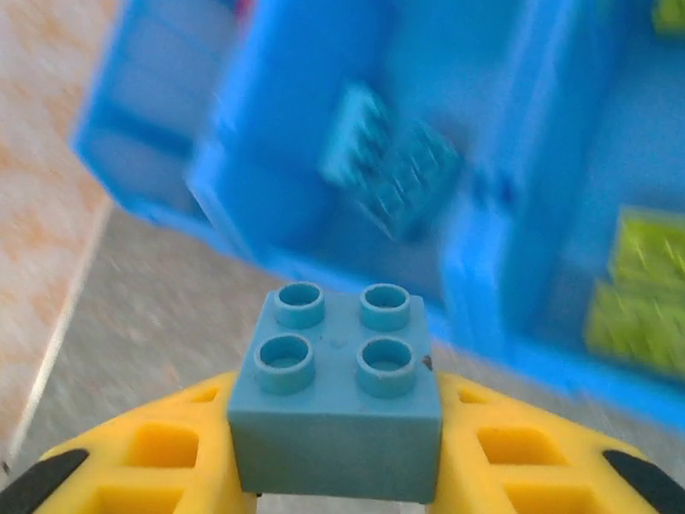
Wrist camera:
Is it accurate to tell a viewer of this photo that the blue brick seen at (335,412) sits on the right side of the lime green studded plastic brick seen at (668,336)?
no

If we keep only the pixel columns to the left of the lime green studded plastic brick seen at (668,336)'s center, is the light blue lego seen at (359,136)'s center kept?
yes

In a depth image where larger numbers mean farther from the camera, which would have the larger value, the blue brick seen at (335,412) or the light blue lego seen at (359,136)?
the light blue lego

